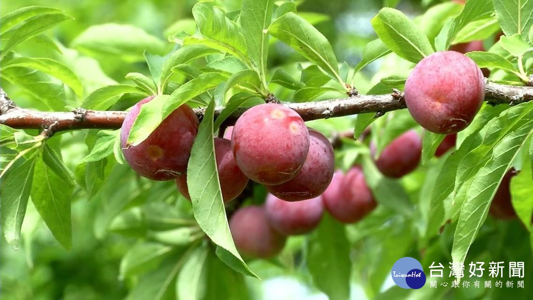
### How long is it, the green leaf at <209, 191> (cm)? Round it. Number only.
10

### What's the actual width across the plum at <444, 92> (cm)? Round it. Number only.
5

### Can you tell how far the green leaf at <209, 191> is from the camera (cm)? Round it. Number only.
53

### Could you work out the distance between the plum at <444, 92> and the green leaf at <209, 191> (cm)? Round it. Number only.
15

